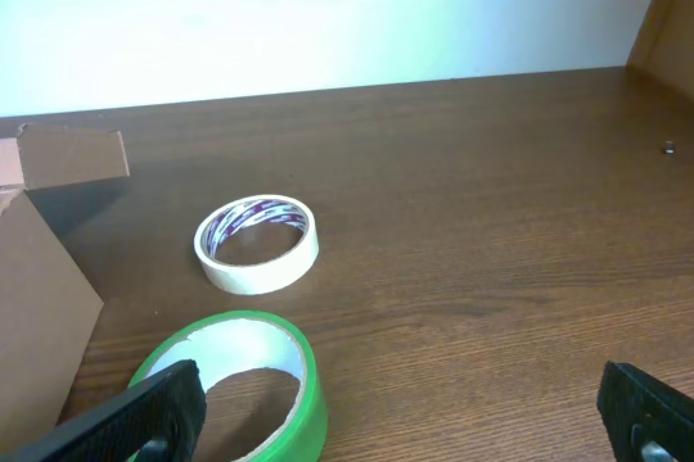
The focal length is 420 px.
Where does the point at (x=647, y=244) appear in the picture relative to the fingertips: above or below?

above

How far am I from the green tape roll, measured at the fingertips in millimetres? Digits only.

173

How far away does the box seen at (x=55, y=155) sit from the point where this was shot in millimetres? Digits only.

279

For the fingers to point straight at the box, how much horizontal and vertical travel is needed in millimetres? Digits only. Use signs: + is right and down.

[-237, -1]

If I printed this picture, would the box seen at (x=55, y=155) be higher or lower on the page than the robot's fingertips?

higher

